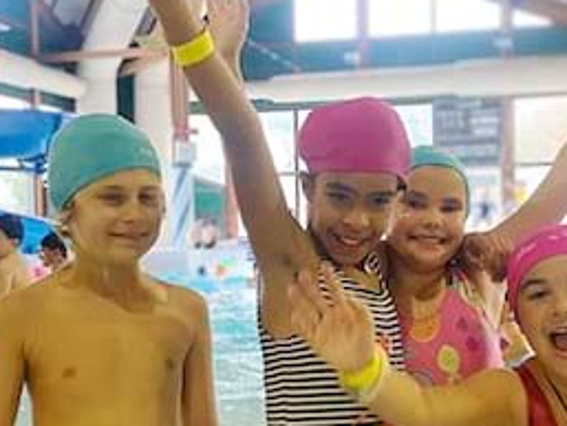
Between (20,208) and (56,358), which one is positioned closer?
(56,358)

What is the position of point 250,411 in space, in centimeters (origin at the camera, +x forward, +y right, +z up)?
(616, -19, -116)

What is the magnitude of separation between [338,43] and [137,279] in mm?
19923

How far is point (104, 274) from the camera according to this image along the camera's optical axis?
207 centimetres

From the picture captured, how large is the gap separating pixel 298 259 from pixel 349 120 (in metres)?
0.29

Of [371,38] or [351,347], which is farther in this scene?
[371,38]

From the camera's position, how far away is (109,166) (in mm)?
2001

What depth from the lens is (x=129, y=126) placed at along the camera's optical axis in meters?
2.10

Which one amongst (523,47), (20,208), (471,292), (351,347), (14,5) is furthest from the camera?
(523,47)

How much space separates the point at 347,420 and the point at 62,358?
0.56 m

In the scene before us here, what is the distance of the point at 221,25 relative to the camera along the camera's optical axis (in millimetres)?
2172

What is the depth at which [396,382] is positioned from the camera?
1919 millimetres

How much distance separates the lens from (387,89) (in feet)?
63.5

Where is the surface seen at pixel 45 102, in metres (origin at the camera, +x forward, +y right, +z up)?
(17.71, -3.88, 1.78)

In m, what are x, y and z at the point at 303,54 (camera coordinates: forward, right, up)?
(21.72, 0.41, 3.18)

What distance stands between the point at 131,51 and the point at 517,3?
9651 mm

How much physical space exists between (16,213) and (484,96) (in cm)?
1147

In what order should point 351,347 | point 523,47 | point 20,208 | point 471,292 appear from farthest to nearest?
1. point 523,47
2. point 20,208
3. point 471,292
4. point 351,347

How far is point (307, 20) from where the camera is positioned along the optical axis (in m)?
21.8

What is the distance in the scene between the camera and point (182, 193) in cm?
989

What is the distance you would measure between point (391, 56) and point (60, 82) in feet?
24.9

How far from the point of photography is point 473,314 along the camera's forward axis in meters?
2.27

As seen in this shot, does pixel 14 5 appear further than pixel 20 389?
Yes
